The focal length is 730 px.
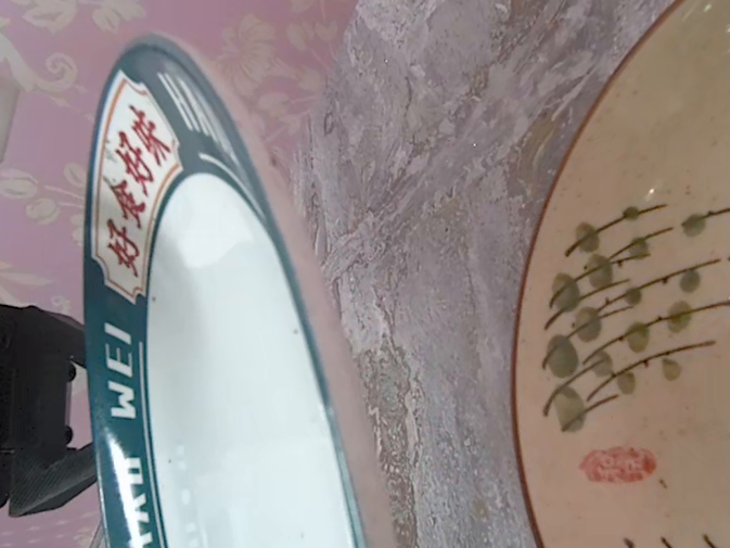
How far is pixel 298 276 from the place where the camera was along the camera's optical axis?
8.5cm

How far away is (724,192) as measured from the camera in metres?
0.190

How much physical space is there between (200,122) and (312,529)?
0.235 ft

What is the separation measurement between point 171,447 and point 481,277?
0.455ft

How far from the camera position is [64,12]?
44.9cm

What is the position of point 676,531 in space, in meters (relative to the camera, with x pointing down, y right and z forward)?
(0.062, 0.081, 0.183)

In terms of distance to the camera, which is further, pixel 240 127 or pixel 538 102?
pixel 538 102

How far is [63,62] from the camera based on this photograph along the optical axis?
46.5 centimetres

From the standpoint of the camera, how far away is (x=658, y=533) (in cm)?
18.4

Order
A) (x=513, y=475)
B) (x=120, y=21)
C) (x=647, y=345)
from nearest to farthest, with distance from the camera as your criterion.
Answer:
(x=647, y=345), (x=513, y=475), (x=120, y=21)

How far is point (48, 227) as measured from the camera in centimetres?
52.3

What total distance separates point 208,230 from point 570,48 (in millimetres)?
167

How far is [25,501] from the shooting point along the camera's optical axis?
25.2 cm

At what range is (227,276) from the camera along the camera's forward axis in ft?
0.497

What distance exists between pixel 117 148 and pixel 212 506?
0.081 metres

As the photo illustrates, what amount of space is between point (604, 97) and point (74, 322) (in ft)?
0.616

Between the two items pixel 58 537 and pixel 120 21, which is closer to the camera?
pixel 120 21

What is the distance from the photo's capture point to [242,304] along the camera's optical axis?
0.149 meters

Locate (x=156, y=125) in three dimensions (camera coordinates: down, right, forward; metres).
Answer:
(-0.028, -0.042, 0.154)

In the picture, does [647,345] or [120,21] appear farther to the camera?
[120,21]

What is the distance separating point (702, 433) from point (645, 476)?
0.75 inches

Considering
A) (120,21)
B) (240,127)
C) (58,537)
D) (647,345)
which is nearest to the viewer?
(240,127)

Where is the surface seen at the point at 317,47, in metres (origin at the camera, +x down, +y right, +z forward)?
(-0.144, -0.031, 0.509)
